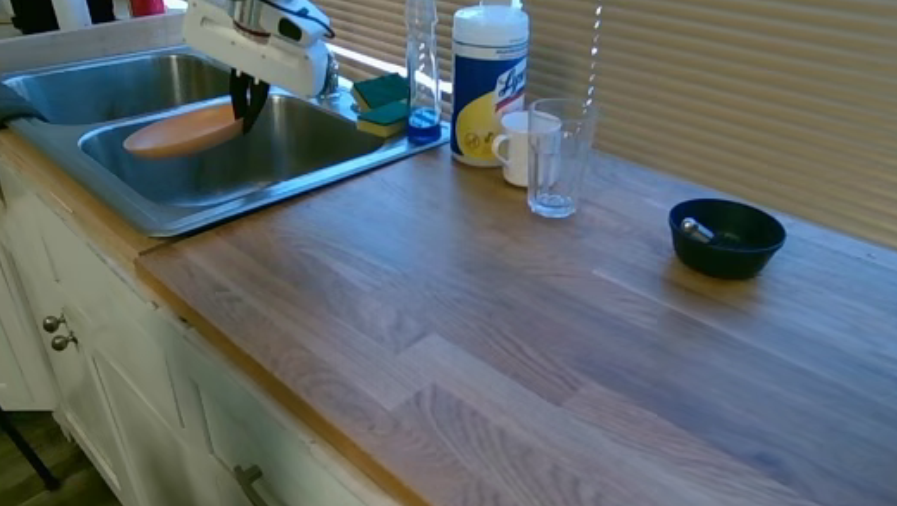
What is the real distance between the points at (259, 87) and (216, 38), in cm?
8.0
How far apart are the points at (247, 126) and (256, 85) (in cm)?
6.9
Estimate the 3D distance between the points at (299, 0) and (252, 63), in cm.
10.3
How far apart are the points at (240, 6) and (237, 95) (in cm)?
14.5
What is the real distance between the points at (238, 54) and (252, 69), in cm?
2.6
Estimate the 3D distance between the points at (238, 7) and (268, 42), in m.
0.059
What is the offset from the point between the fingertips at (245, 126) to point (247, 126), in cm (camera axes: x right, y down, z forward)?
0.7, 0.3, -1.5
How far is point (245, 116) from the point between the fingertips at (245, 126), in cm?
2.7
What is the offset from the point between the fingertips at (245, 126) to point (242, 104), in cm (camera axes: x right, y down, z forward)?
0.5, -2.5, -3.4
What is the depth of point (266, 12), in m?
0.835
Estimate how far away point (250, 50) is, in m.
0.895
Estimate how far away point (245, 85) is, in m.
0.936
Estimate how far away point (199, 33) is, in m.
0.905
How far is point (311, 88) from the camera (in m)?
0.896
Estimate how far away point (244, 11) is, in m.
0.838
